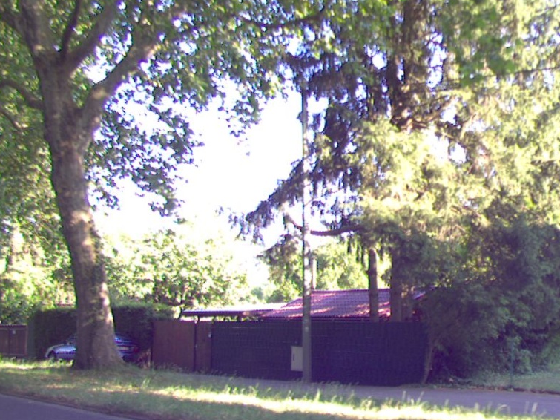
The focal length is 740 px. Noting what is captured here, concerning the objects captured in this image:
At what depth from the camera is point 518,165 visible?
1648cm

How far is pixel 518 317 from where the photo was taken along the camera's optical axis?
53.1 ft

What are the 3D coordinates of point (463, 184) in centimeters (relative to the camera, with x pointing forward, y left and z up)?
(1820, -457, 66)

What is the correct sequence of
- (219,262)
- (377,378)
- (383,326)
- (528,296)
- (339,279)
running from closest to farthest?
1. (528,296)
2. (377,378)
3. (383,326)
4. (219,262)
5. (339,279)

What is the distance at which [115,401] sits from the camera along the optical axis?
11.5 metres

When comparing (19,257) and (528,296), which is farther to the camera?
(19,257)

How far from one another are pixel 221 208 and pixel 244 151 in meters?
1.84

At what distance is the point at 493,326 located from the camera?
17.2m

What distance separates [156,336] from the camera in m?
28.0

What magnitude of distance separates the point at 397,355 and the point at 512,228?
4.24m

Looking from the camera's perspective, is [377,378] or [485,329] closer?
[485,329]

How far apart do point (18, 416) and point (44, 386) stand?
3.34 m

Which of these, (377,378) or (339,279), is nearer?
(377,378)

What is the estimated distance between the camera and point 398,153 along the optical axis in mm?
15587

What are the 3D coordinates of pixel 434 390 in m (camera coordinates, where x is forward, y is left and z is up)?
(16.59, -3.53, -4.04)

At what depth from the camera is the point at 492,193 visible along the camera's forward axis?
18743mm

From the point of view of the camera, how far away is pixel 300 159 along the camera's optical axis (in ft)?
72.7

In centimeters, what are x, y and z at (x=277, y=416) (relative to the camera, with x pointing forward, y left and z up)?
(999, 4, -270)

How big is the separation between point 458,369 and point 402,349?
158 cm

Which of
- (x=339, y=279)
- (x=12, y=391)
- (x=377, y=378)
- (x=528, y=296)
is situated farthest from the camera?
(x=339, y=279)

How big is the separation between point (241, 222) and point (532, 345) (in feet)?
31.6

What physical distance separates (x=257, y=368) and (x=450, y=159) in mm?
9031

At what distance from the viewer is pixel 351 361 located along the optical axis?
64.0 ft
